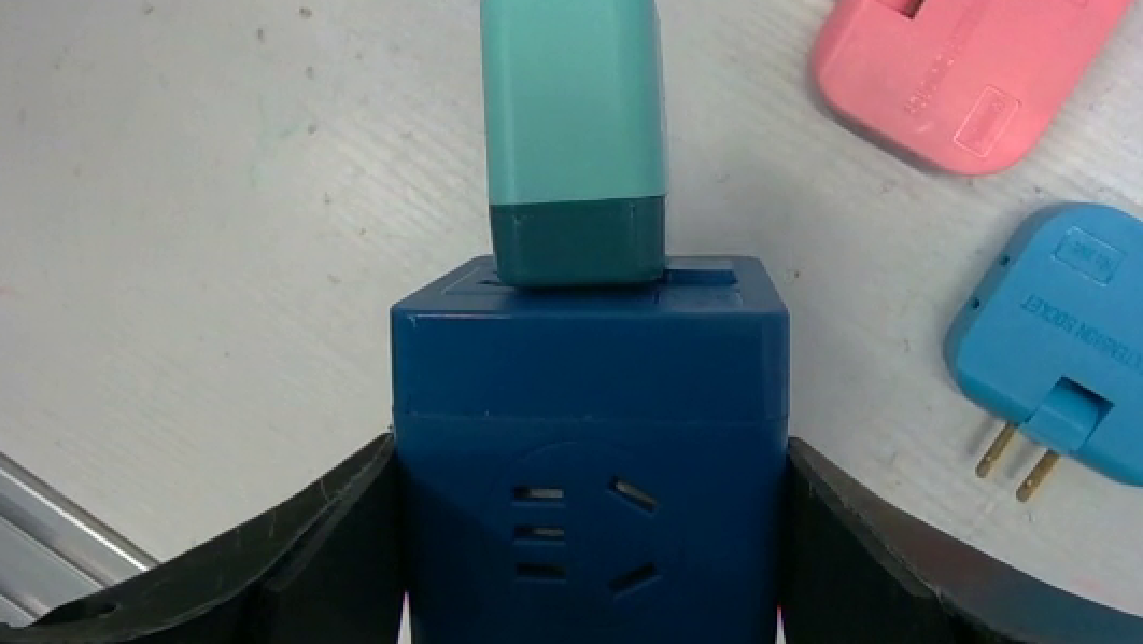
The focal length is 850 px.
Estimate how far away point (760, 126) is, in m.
0.221
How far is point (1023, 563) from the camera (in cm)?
23.5
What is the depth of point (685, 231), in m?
0.231
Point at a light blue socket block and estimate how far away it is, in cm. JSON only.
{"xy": [1103, 337], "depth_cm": 20.2}
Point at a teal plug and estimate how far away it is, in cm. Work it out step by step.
Position in the image: (571, 46)
Edge pixels: (488, 135), (664, 126)
Apparent span = sqrt((664 - 488)^2 + (135 - 126)^2) = 176 px
Physical span: about 2.6 cm
Distance from the camera = focal length * physical span / apparent span = 850 * 2.6 / 176 = 12.6 cm
